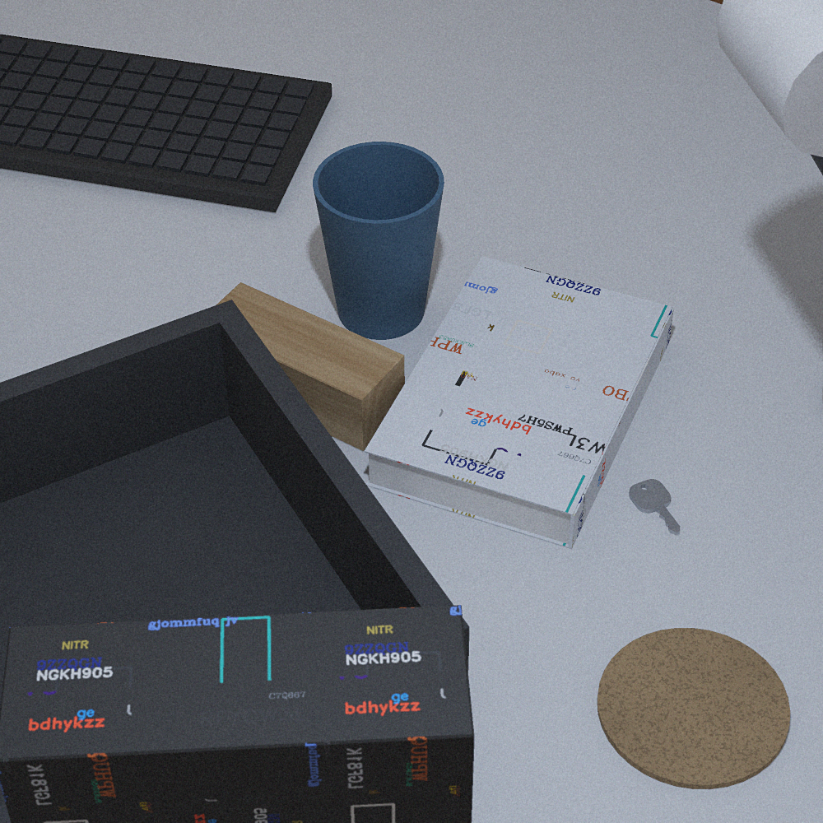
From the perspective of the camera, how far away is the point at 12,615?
3.160 ft

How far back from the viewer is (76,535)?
3.286ft

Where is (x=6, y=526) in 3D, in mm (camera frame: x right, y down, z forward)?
(-218, 62, 1006)

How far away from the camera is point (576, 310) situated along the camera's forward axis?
3.573 ft

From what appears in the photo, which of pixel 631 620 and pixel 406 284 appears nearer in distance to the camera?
pixel 631 620

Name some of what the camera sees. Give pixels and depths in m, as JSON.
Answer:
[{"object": "key", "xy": [653, 501], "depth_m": 1.016}, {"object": "cup", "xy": [379, 250], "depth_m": 1.052}]

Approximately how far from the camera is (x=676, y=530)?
1.00m

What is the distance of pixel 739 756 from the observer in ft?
2.95

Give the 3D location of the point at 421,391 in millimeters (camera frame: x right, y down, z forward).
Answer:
(6, -11, 1042)

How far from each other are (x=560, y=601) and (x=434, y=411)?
0.434 ft

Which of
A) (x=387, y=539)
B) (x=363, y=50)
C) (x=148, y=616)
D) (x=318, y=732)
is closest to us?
(x=318, y=732)

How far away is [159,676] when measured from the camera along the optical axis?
67.2 centimetres

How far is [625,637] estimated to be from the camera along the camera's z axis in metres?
0.95

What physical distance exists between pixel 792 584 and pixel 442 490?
0.19m

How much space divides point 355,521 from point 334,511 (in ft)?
0.10

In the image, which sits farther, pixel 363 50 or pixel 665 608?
pixel 363 50

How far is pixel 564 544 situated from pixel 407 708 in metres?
0.35

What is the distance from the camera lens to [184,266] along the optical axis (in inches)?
45.70
